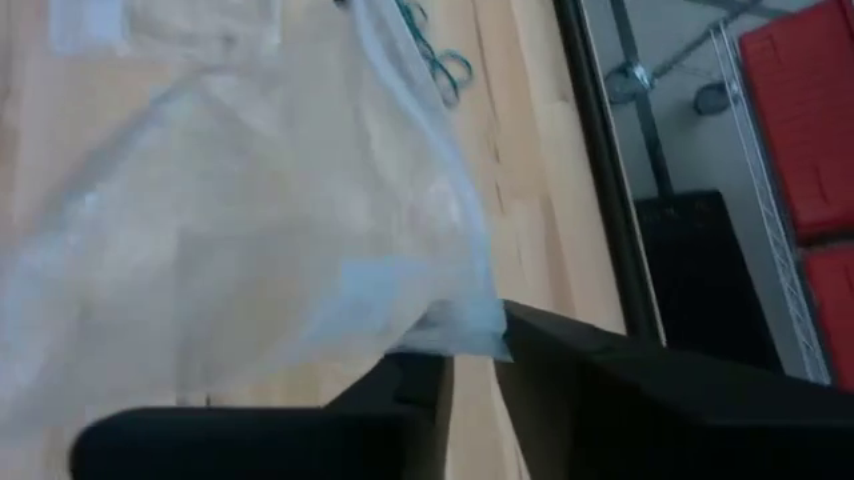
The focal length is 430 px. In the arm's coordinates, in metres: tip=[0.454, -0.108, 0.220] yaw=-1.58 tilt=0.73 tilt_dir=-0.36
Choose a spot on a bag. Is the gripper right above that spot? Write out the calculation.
Bag: at (461, 327)
Spot straight below the gripper: (471, 316)
Offset right in the image ≈ -0.009 m
Offset up in the image ≈ -0.005 m
Image right, in the arm's axes = (cos(yaw), sin(yaw)) = (cos(-1.58), sin(-1.58)) = (-0.009, -1.000)
Image up, in the arm's axes = (-sin(yaw), cos(yaw)) = (1.000, -0.009)
Move = offset right × image right + offset up × image up = -0.009 × (-0.009, -1.000) + (-0.005) × (1.000, -0.009) = (-0.005, 0.009) m
New position = tip + move = (0.454, -0.108) + (-0.005, 0.009) = (0.449, -0.099) m
Distance to move = √((-0.005)² + 0.009²) = 0.010 m
Lined up (within 0.02 m)? 0.010 < 0.02, so yes
